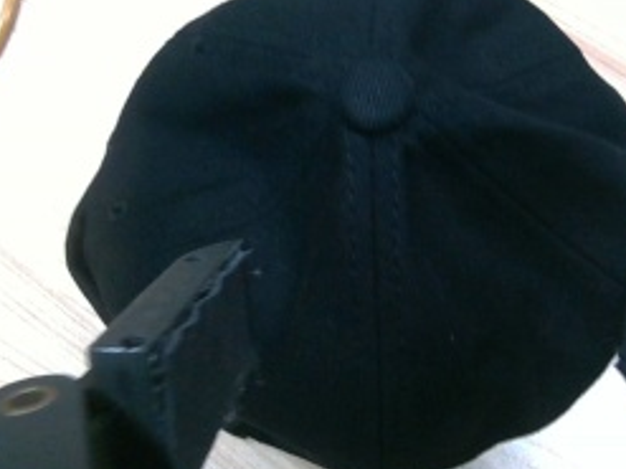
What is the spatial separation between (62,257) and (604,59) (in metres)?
0.250

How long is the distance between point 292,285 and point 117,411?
0.176 ft

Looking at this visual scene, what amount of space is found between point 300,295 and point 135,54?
184mm

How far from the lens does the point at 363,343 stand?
0.110m

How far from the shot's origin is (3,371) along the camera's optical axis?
9.24 inches

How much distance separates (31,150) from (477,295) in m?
0.214

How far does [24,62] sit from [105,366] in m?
0.239

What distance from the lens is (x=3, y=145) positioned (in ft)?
0.842

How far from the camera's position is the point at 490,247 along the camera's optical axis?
4.38 inches

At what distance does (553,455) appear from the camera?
0.203 metres

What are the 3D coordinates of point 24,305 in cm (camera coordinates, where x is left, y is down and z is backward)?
(11.5, 2.9, -23.9)

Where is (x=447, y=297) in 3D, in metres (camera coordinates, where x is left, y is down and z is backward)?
(-0.027, 0.013, -0.109)

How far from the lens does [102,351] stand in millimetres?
69

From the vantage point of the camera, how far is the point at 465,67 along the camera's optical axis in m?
0.121

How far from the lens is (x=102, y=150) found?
0.250m

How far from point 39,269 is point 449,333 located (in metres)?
0.191

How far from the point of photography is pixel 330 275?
114 mm

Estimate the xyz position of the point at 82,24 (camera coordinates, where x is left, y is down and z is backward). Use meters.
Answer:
(0.103, -0.095, -0.265)
